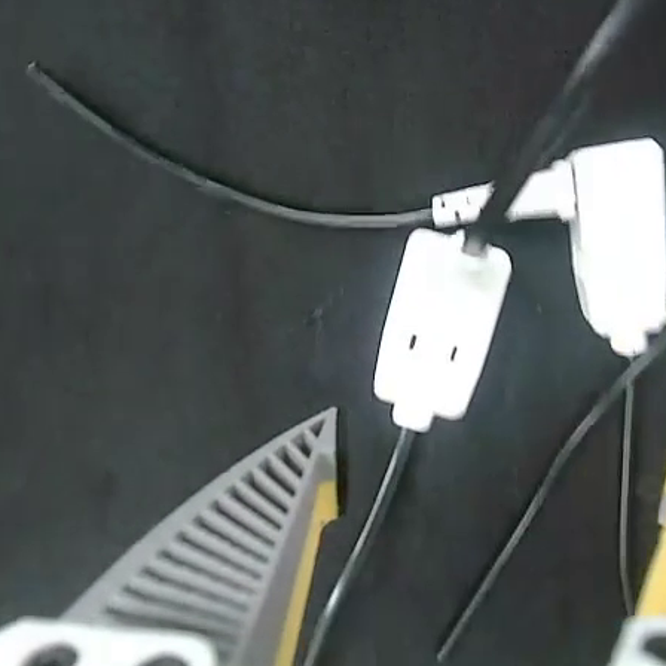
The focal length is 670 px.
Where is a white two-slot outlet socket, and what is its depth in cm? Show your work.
Location: (434, 332)
Edges: (412, 430), (464, 238)
Size in the image = √((464 - 412)² + (430 - 238)²) = 199 px
Real size ≈ 5.7 cm
Distance from the camera = focal length × real size / size in the image = 670 × 5.7 / 199 = 19.2 cm
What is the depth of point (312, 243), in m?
0.202
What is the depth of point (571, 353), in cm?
20.0
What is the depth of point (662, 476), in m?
0.205
